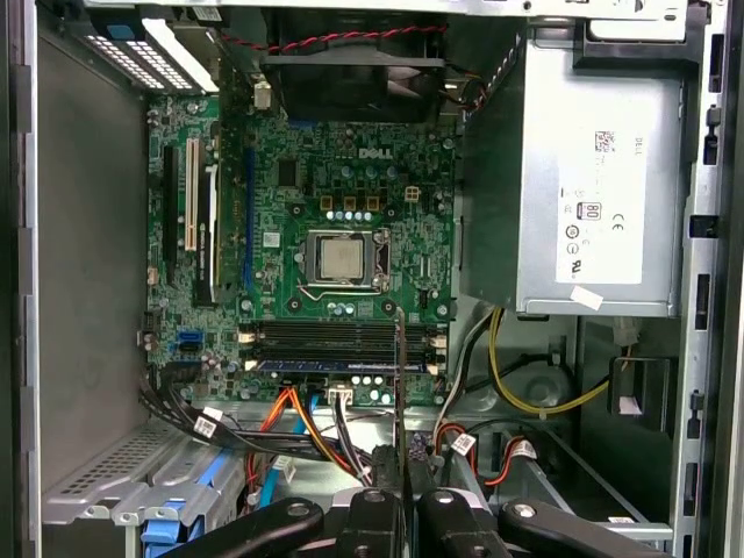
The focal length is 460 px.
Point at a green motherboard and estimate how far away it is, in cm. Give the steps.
Location: (295, 231)
Edge pixels: (149, 236), (451, 245)
Apparent size = √((451 - 149)² + (245 - 236)²) = 302 px
Physical size ≈ 24.2 cm
Depth = focal length · physical size / apparent size = 460 · 24.2 / 302 = 36.9 cm
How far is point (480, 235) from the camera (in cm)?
31.2
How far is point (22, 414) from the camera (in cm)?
21.9
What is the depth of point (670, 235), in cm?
22.5
